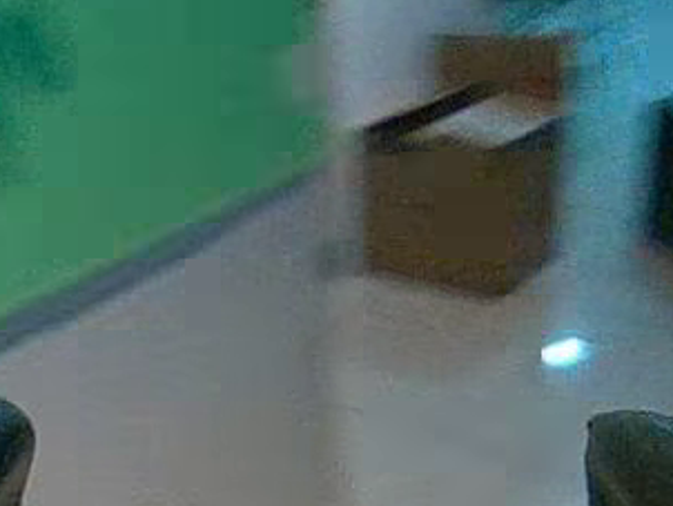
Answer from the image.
**Question:** In terms of depth, which comes first from the camera: the spot at pixel (308, 469) or the spot at pixel (192, 217)? Tell me briefly.
**Answer:** The spot at pixel (192, 217), I think.

**Question:** how far away is the spot at pixel (32, 315) from the camera in this shot
Report lengths in inches. Tell me briefly.
**Answer:** 22.3 inches or so.

**Question:** does the spot at pixel (669, 495) sit further than 1 inch away from the lens
Yes or no?
**Answer:** yes

**Question:** please estimate depth for the spot at pixel (159, 284)
Report lengths in inches. Answer in a sentence.
**Answer:** It's about 25.7 inches away.

**Question:** What's the range from the camera to the spot at pixel (43, 297) (inches)? Tell me briefly.
**Answer:** Close to 22.4 inches.

